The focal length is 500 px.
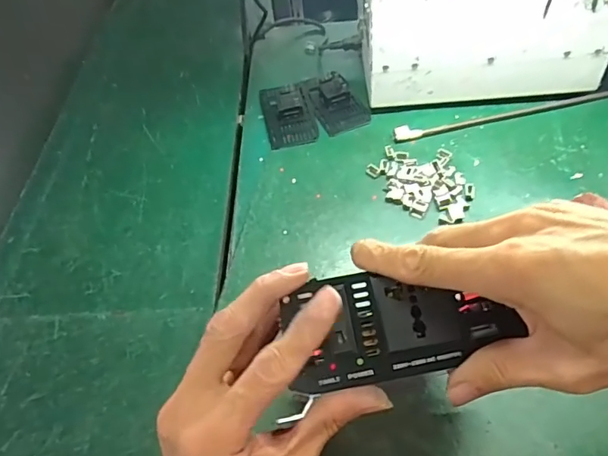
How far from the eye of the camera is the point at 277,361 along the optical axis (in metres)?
0.236

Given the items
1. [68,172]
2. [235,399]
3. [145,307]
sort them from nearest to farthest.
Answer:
[235,399] → [145,307] → [68,172]

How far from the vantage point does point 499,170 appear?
635 millimetres

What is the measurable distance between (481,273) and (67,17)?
1.136 m

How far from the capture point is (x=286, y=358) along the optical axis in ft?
0.773

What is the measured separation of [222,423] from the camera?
23.2 centimetres

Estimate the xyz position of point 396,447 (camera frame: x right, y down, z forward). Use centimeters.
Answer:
(8.1, 19.1, 44.1)

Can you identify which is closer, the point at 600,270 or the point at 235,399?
the point at 600,270

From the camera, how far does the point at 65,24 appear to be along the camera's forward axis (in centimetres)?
105.6

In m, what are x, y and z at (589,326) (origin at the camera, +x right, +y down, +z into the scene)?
(0.120, 0.041, 0.209)

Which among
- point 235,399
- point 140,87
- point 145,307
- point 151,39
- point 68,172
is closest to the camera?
point 235,399

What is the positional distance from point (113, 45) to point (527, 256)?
93.7 centimetres

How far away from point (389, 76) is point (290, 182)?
0.199 m

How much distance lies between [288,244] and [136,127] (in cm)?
33.3

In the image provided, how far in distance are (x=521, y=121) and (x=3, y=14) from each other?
1.083m

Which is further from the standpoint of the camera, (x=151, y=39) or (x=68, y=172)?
(x=151, y=39)

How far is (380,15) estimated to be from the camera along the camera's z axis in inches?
24.03

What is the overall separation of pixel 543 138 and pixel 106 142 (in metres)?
0.616

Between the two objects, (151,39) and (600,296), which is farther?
(151,39)

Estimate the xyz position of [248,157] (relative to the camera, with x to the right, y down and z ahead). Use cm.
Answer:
(-7.6, -9.7, 69.2)

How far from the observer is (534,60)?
26.00 inches

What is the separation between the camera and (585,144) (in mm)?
647

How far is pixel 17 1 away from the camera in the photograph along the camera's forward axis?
1.124 meters
